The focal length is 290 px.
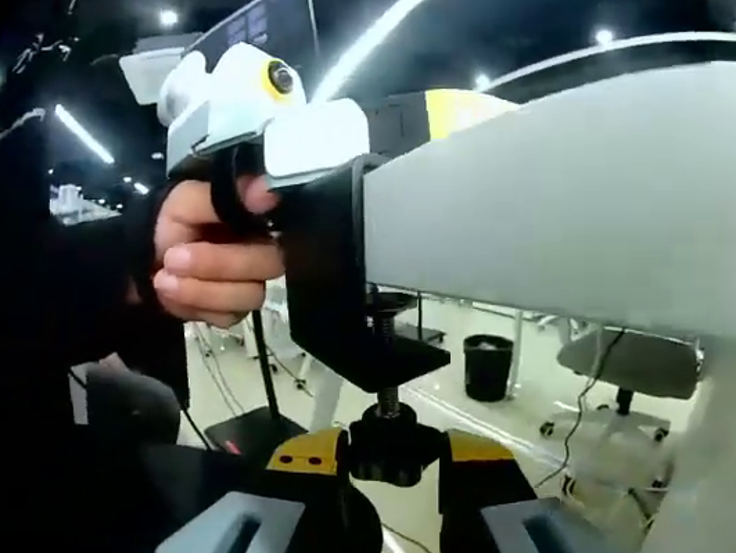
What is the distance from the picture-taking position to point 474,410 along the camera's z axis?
1.18 metres

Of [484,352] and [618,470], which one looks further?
[484,352]

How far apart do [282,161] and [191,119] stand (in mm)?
71

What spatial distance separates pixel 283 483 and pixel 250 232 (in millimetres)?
103

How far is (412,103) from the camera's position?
79mm

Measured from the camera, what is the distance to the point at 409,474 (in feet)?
0.28

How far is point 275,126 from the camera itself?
8.1 cm

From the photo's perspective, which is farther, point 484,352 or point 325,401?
point 484,352

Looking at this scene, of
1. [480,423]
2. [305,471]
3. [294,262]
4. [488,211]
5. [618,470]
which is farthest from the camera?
[480,423]

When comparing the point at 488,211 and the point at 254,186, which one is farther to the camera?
the point at 254,186

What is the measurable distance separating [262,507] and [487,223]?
7.6 centimetres

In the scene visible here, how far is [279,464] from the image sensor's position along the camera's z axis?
0.240 feet

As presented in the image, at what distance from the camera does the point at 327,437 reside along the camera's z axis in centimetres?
9.1

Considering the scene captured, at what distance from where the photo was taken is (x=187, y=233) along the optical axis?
0.402ft

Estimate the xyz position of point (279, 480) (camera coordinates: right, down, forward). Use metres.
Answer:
(-0.026, 0.056, 0.065)

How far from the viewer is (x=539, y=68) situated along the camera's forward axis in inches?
84.09

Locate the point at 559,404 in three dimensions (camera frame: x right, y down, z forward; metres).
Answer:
(0.894, 0.602, 1.078)

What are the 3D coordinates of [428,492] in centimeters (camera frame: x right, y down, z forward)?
(17.3, 66.8, 71.4)

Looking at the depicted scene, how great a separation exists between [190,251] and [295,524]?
0.11 metres

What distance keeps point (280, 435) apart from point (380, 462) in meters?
1.01

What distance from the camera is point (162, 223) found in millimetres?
117

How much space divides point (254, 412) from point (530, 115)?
1.28 meters

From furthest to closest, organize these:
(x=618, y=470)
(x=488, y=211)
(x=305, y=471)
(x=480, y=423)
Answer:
(x=480, y=423), (x=618, y=470), (x=305, y=471), (x=488, y=211)
